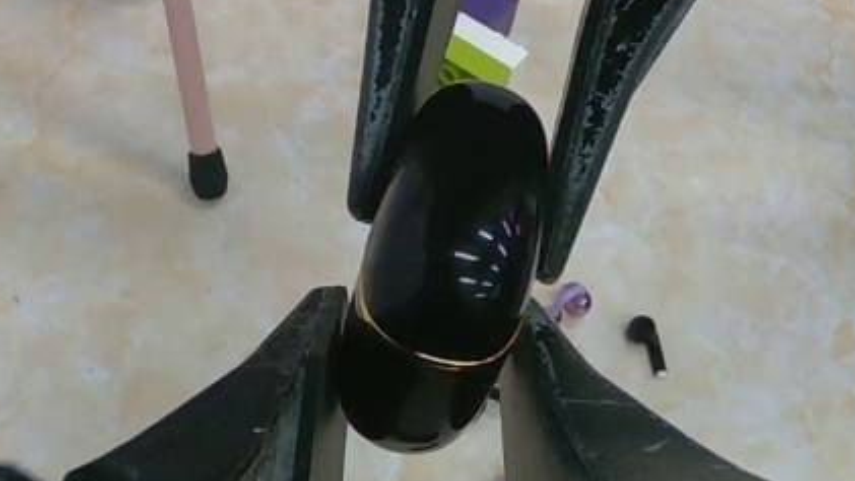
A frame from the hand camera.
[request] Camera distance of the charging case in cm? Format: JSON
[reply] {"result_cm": 11.0}
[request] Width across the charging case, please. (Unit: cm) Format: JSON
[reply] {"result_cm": 2.2}
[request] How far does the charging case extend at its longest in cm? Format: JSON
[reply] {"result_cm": 5.5}
